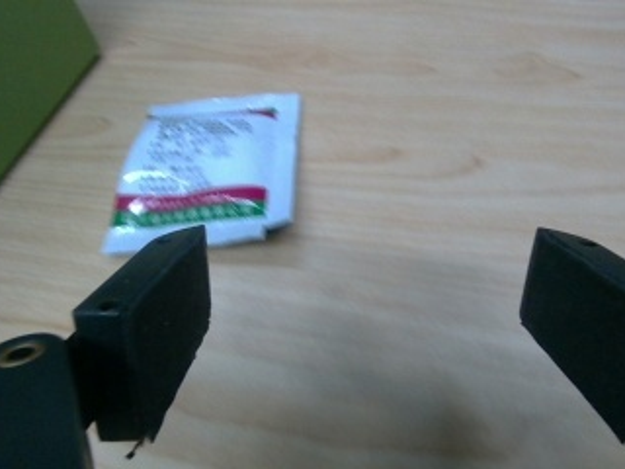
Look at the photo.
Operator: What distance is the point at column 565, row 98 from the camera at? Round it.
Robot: 0.19 m.
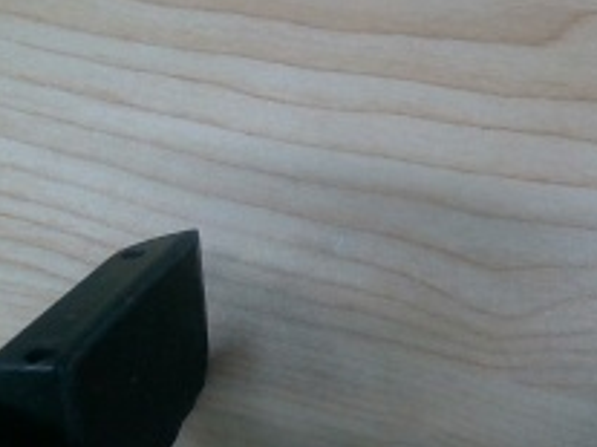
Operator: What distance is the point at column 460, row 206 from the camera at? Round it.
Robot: 0.11 m.
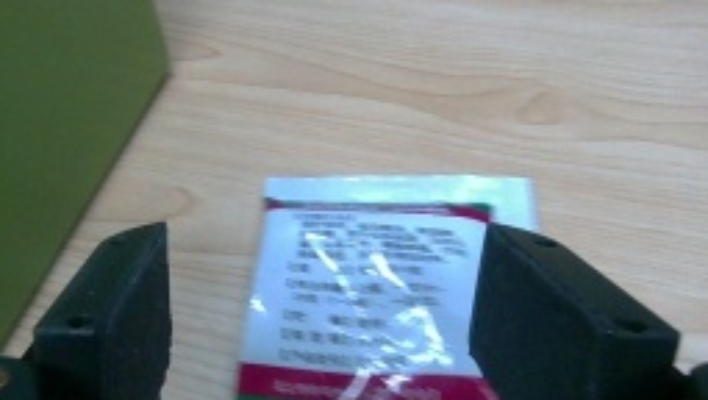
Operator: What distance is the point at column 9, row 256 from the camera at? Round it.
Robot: 0.13 m.
